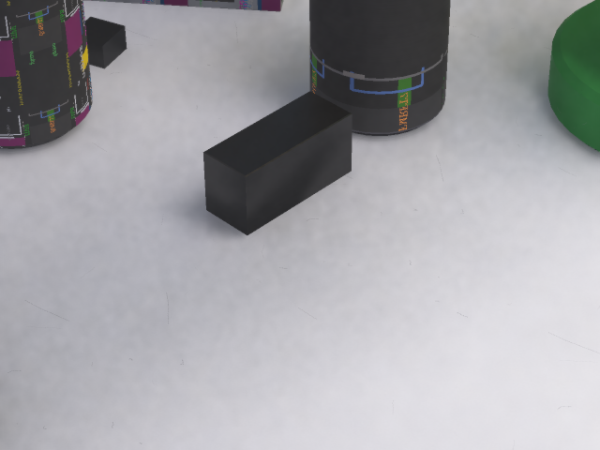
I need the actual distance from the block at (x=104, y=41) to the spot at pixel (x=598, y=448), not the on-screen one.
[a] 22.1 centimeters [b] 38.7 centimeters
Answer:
b
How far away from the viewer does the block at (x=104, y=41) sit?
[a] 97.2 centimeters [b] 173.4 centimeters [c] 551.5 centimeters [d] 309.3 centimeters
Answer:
a
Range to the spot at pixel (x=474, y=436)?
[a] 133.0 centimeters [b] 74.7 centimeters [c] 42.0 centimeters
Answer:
b
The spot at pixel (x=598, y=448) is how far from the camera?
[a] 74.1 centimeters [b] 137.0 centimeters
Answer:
a
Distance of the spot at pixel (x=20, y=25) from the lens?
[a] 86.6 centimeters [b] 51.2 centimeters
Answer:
a
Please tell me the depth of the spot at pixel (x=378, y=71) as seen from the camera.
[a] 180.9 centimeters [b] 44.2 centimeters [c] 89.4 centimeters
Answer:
c
